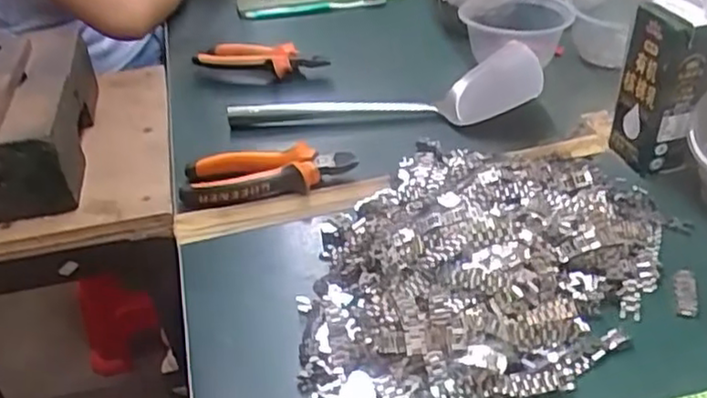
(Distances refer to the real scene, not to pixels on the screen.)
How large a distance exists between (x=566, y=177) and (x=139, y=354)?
121.4 cm

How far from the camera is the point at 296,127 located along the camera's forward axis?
27.86 inches

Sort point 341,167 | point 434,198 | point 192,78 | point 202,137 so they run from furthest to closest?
point 192,78 > point 202,137 > point 341,167 > point 434,198

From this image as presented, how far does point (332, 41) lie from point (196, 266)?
1.844ft

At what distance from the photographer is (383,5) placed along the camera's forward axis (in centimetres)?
102.4

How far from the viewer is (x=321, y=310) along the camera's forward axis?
46.7 cm

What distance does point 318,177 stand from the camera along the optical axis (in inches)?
23.87

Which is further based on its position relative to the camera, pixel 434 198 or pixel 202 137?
pixel 202 137

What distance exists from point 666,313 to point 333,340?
0.766 ft

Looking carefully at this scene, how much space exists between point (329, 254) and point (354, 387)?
14.0cm

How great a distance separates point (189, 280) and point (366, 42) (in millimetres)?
575

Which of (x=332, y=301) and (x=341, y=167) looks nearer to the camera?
(x=332, y=301)

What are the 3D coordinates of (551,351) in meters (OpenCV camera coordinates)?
(0.122, 0.095, 0.416)

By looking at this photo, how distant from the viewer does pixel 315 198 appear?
593 millimetres

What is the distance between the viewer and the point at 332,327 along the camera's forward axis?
45.8 cm

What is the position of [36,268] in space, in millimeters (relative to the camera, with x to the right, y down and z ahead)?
(-291, 65, 625)

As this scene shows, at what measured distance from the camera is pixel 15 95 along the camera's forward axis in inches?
25.53

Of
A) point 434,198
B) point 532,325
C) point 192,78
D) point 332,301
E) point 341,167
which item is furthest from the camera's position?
point 192,78

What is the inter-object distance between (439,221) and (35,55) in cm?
48.0

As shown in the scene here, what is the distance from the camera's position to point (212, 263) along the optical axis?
0.541 meters

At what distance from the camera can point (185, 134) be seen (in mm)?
758

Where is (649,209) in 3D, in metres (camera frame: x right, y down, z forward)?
(0.242, 0.009, 0.556)

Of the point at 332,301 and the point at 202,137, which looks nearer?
the point at 332,301
